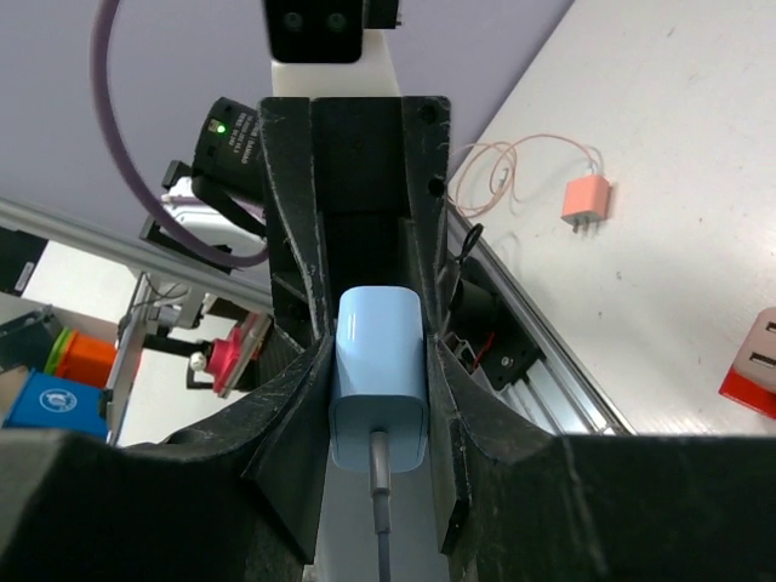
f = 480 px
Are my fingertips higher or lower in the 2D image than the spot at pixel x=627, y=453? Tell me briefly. The fingertips are higher in the 2D image.
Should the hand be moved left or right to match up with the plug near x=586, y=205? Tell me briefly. Aligning the TCP with the plug near x=586, y=205 requires a shift to the right.
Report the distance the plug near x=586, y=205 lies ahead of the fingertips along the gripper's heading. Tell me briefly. The gripper's remaining advance to be level with the plug near x=586, y=205 is 31 cm.
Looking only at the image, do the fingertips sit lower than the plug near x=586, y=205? Yes.
